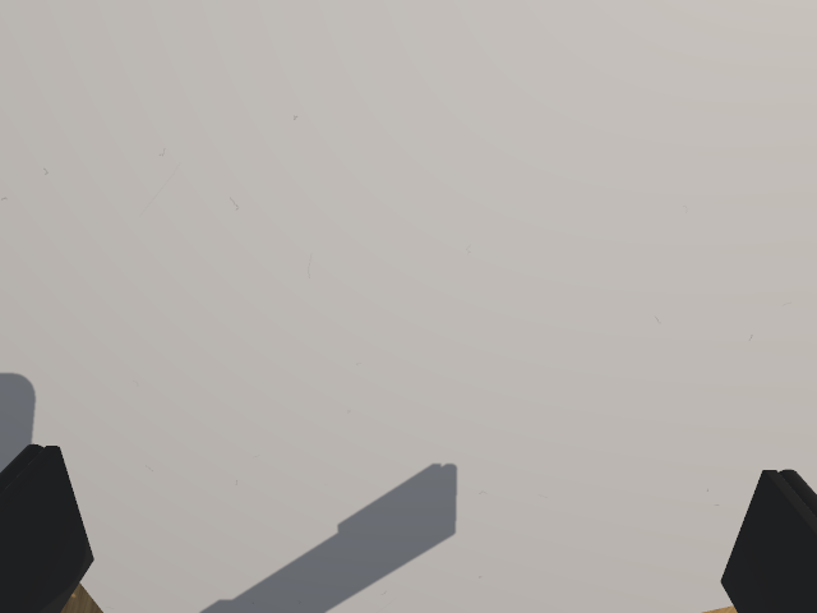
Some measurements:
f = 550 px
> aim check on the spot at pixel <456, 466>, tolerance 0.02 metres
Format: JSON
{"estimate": false}
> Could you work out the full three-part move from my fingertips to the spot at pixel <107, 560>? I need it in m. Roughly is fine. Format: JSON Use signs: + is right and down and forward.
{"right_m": -0.08, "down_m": 0.06, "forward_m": 0.04}
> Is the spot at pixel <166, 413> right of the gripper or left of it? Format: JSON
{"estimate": "left"}
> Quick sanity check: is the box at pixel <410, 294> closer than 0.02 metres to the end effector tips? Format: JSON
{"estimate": false}
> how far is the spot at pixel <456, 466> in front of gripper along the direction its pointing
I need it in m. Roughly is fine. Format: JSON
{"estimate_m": 0.04}
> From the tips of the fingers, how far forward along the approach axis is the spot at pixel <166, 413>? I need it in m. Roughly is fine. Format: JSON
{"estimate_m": 0.04}
